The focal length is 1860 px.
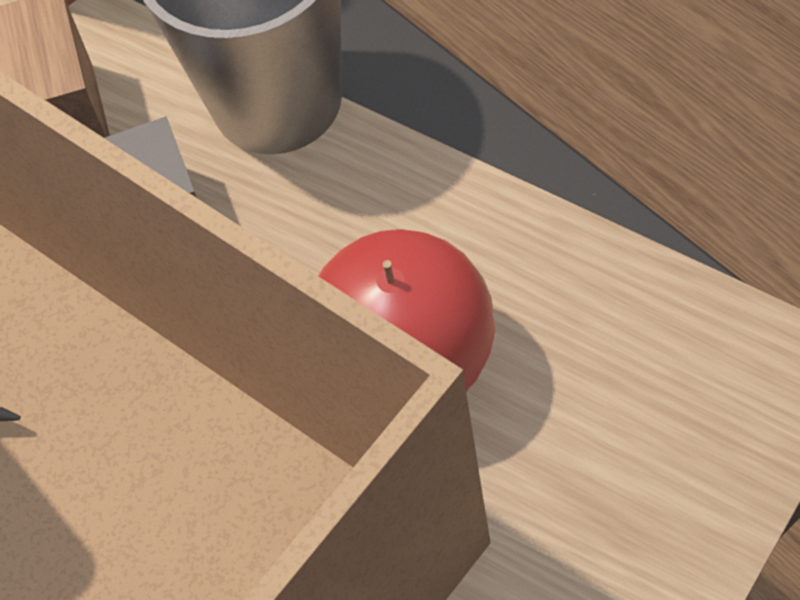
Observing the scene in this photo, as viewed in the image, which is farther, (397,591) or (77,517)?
(77,517)

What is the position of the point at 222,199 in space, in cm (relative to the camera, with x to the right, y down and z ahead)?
(-6.2, -3.5, 65.0)

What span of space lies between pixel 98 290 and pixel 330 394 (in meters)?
0.123

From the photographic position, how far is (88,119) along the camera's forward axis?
638 millimetres

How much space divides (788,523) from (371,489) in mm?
186

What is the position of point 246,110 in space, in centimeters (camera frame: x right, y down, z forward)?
(-5.2, -6.4, 62.7)

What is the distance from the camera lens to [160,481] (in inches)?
23.49

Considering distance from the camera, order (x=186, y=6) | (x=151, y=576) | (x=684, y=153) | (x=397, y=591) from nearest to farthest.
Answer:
(x=397, y=591) < (x=151, y=576) < (x=186, y=6) < (x=684, y=153)

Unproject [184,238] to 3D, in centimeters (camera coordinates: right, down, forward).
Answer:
(-6.1, -1.7, 52.2)

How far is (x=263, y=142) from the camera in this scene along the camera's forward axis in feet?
2.129

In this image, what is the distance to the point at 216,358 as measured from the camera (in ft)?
1.965

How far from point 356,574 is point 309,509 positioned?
99mm

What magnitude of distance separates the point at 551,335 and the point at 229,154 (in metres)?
0.136

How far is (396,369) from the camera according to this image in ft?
1.602

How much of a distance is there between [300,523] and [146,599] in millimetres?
53

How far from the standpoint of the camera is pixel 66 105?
0.629m

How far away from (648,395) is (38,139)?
0.684 feet

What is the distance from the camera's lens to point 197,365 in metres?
0.616

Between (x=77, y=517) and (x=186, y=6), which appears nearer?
(x=77, y=517)

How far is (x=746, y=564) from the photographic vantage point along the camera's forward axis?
56.6cm

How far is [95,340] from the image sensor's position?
62.4 centimetres

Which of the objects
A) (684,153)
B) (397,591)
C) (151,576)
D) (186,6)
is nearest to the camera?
(397,591)

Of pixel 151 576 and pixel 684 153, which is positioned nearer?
pixel 151 576
